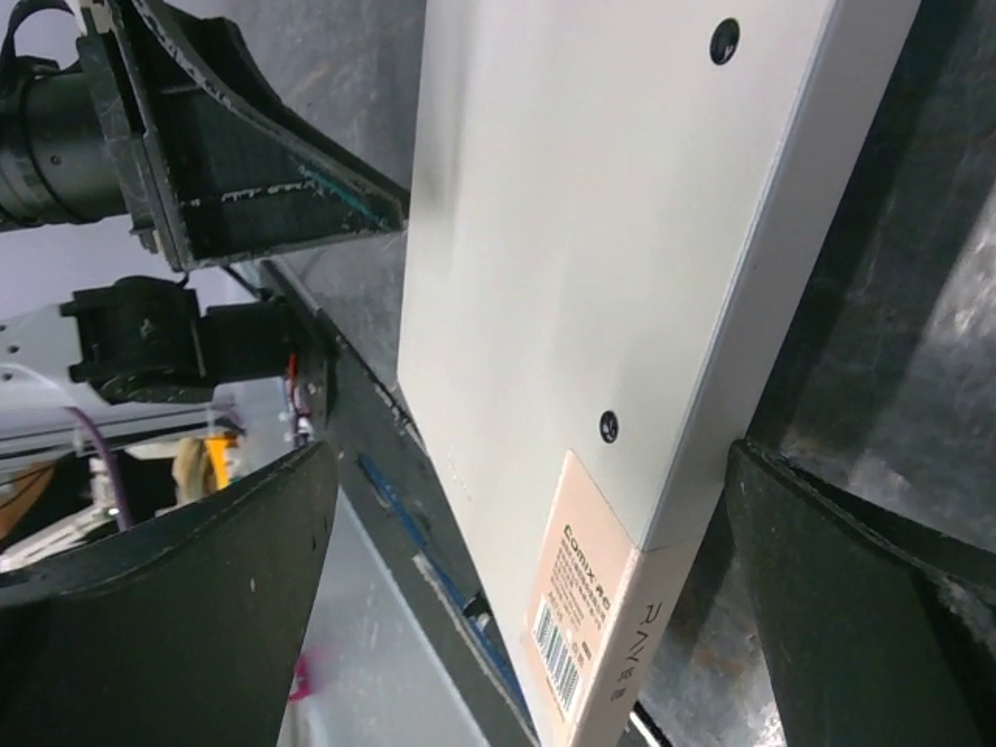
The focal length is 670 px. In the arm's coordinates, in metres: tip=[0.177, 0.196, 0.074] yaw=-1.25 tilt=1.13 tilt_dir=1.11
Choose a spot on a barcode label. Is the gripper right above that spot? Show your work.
Barcode label: at (582, 599)
Going straight down, the gripper lands at: (622, 432)
Error right in the picture ≈ -0.012 m
Error up in the picture ≈ -0.050 m
Picture right, in the arm's axes = (cos(yaw), sin(yaw)) = (cos(-1.25), sin(-1.25)) = (0.315, -0.949)
Picture up, in the arm's axes = (-sin(yaw), cos(yaw)) = (0.949, 0.315)
Move = error right × picture right + error up × picture up = -0.012 × (0.315, -0.949) + (-0.050) × (0.949, 0.315) = (-0.051, -0.004) m
Goal = tip + move = (0.177, 0.196) + (-0.051, -0.004) = (0.126, 0.192) m
Distance to move = √((-0.051)² + (-0.004)²) = 0.051 m
Lined up (within 0.02 m)? 0.051 ≥ 0.02, so no
